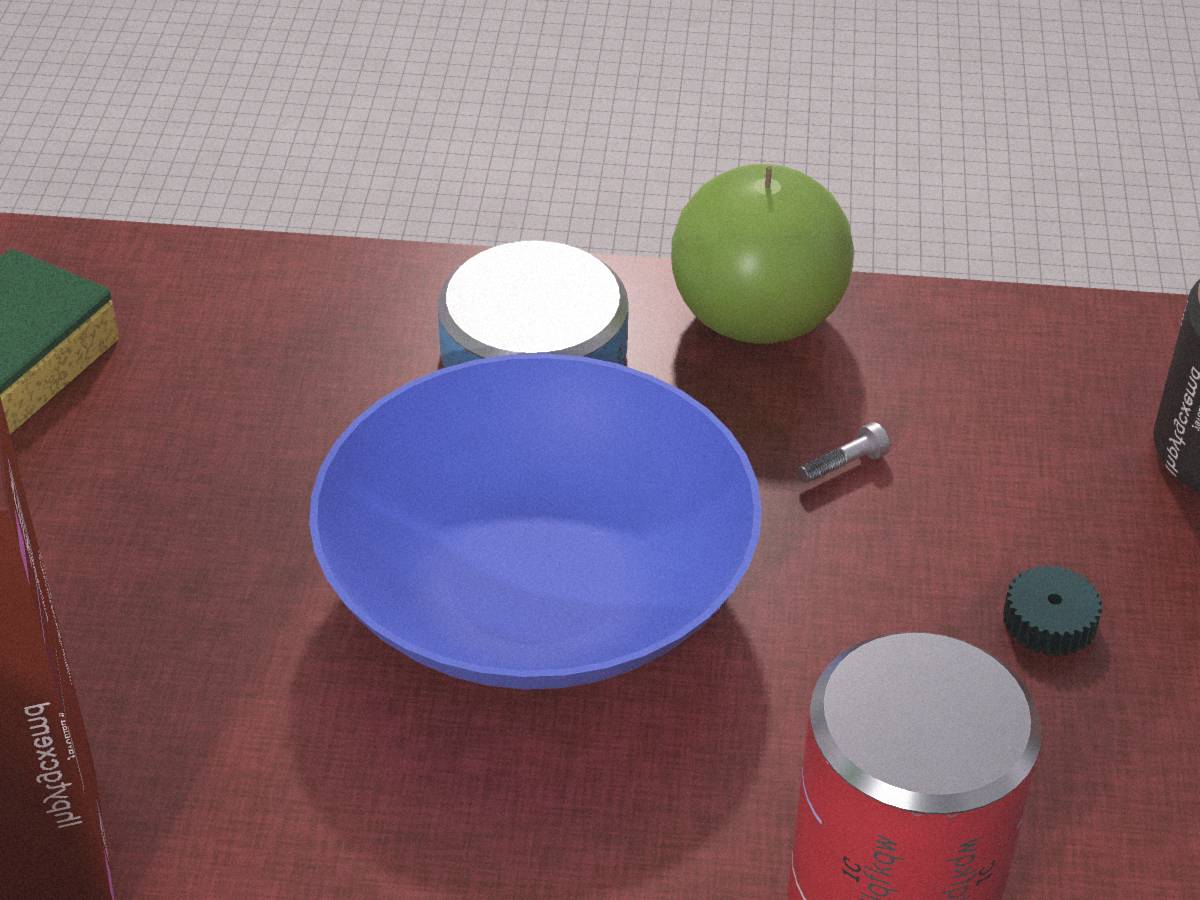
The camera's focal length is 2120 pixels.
[request] Estimate depth: the gear at pixel (1052, 610).
[reply] Its depth is about 83.7 centimeters.
[request] Estimate depth: the bowl at pixel (535, 519).
[reply] Its depth is about 88.4 centimeters.
[request] Estimate depth: the bolt at pixel (865, 444).
[reply] Its depth is about 90.8 centimeters.
[request] Estimate depth: the can at pixel (913, 773).
[reply] Its depth is about 65.9 centimeters.
[request] Estimate depth: point (320, 350).
[reply] Its depth is about 96.5 centimeters.
[request] Estimate depth: point (992, 754).
[reply] Its depth is about 66.4 centimeters.
